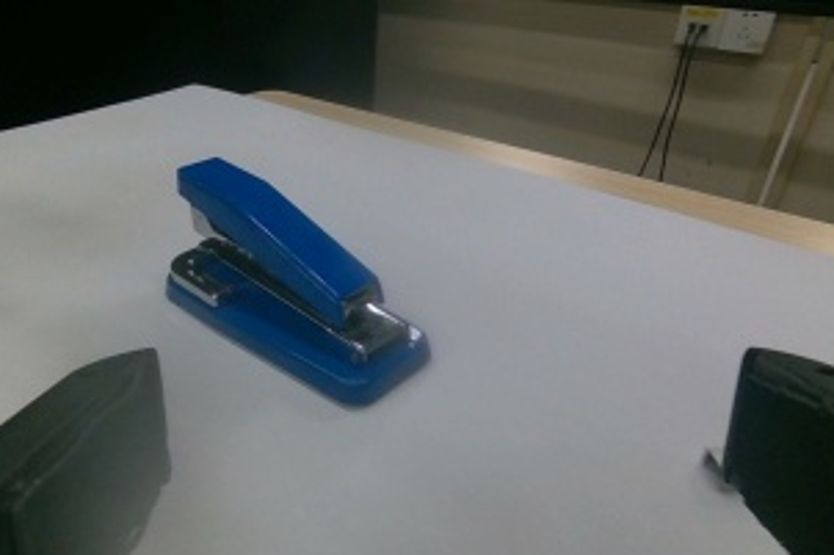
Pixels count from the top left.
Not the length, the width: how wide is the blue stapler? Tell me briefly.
About 58 millimetres across.
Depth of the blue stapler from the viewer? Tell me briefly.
It's roughly 258 millimetres from the lens.
